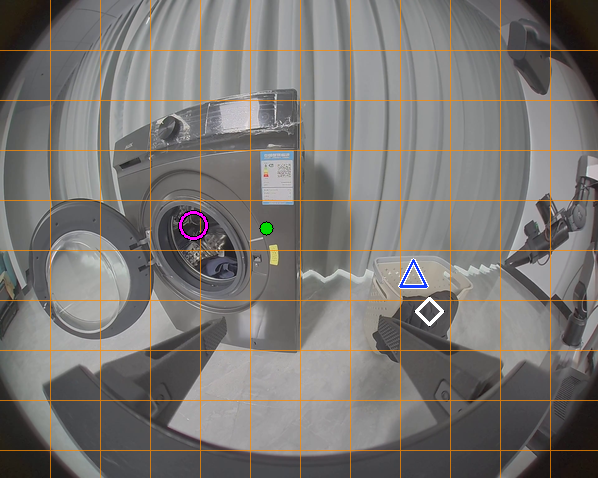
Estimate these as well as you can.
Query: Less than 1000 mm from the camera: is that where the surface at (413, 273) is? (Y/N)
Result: Y
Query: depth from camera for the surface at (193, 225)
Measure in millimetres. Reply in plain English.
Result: The depth is 718 mm.
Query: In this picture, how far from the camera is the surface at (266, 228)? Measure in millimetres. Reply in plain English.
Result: That's 364 mm.
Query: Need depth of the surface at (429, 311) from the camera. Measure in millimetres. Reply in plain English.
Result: Approximately 386 mm.
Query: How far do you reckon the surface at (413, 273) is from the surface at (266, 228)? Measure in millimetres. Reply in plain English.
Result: 713 mm or so.
